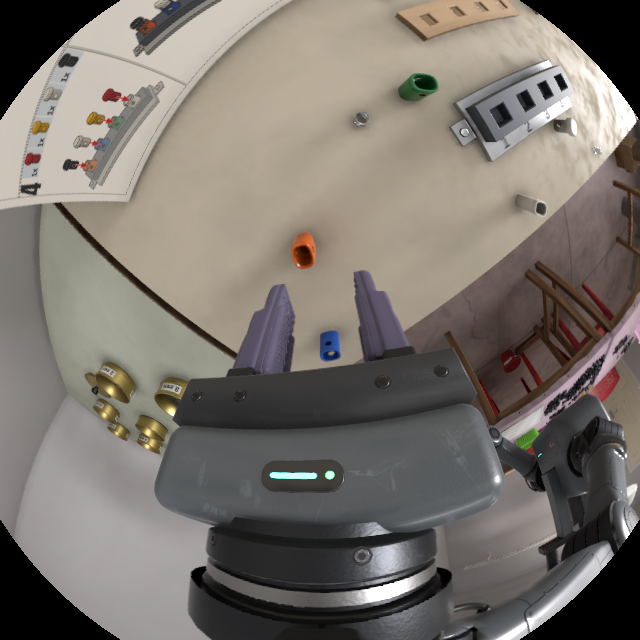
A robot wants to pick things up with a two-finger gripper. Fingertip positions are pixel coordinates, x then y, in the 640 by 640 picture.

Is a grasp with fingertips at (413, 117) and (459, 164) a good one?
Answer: No

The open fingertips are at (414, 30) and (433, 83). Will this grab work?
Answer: No

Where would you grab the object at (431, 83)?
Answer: [[409, 73], [416, 110]]

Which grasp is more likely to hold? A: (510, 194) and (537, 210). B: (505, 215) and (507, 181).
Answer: A

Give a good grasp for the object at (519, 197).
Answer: [[522, 218], [526, 186]]

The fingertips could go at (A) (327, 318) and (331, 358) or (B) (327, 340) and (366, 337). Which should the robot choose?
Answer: A

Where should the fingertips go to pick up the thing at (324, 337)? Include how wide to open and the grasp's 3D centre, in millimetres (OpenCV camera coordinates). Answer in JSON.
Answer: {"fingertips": [[309, 337], [349, 332]], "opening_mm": 50, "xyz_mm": [11, 19, 278]}

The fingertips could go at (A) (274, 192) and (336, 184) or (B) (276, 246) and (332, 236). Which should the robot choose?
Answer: B

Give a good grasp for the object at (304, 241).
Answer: [[284, 250], [325, 241]]

